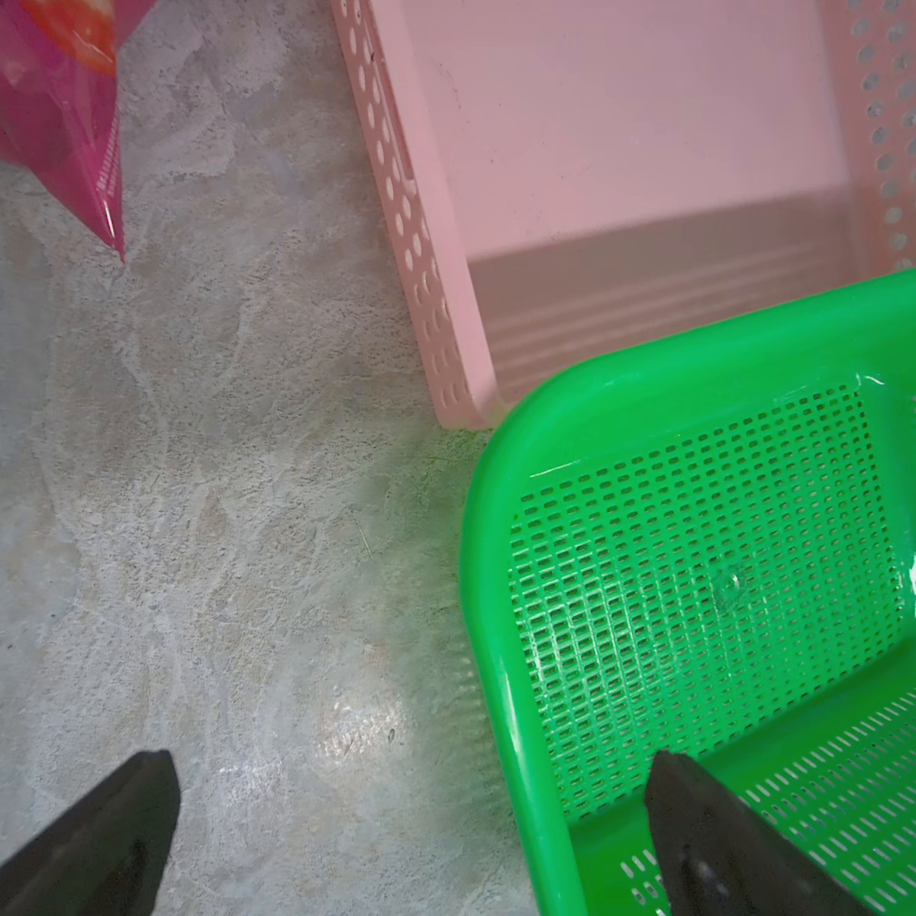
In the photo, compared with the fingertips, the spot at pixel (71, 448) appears higher.
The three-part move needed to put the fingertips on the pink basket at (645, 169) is 5 in to the right, 4 in up and 10 in forward.
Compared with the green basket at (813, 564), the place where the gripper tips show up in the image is lower.
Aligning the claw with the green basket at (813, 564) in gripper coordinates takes 10 in to the right and 4 in down.
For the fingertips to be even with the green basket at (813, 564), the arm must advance 8 in.
